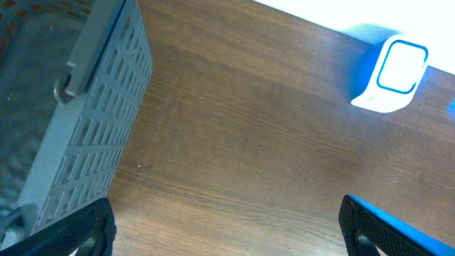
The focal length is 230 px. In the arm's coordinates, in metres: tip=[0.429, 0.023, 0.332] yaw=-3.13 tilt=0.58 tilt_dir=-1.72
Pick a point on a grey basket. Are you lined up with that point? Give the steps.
Grey basket: pixel (64, 139)
Going straight down, the gripper lands at: (209, 166)
Offset right in the picture ≈ -0.110 m
Offset up in the picture ≈ 0.033 m
Picture right, in the arm's axes = (cos(yaw), sin(yaw)) = (cos(-3.13), sin(-3.13)) = (-1.000, -0.012)
Picture up, in the arm's axes = (-sin(yaw), cos(yaw)) = (0.012, -1.000)
Move = offset right · picture right + offset up · picture up = -0.110 · (-1.000, -0.012) + 0.033 · (0.012, -1.000) = (0.110, -0.032) m
New position = tip + move = (0.429, 0.023) + (0.110, -0.032) = (0.539, -0.009) m
Length of the move = √(0.110² + (-0.032)²) = 0.115 m
Lined up (within 0.02 m)? 0.115 ≥ 0.02, so no
